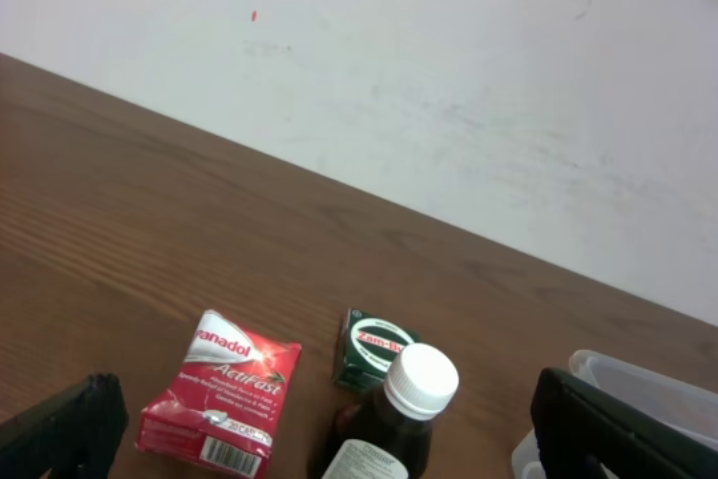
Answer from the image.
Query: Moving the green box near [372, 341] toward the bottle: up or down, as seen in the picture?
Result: down
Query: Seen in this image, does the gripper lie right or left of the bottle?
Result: left
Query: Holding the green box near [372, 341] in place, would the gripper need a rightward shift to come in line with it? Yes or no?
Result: yes
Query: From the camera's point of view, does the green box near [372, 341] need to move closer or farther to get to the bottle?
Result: closer
